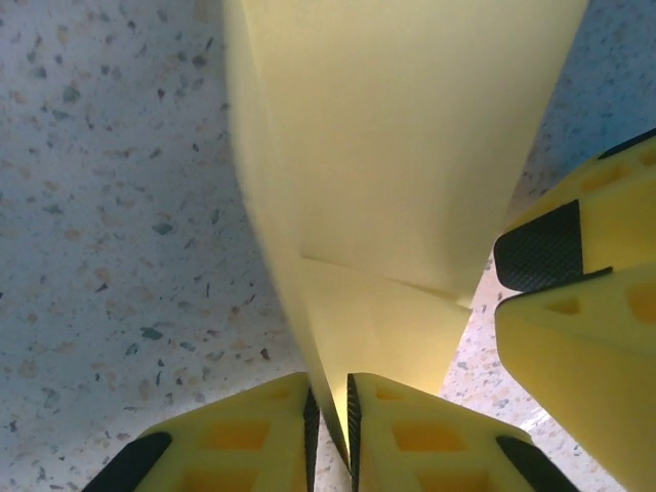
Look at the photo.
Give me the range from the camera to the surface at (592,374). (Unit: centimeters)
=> 6.1 centimetres
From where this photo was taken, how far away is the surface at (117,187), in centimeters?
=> 9.3 centimetres
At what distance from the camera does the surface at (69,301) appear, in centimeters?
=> 9.4 centimetres
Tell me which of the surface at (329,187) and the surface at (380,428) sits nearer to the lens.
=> the surface at (380,428)
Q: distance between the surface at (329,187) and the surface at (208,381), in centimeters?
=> 6.1 centimetres
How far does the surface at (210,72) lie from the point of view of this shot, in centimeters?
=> 9.5 centimetres
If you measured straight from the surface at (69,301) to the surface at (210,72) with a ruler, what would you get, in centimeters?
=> 6.4 centimetres
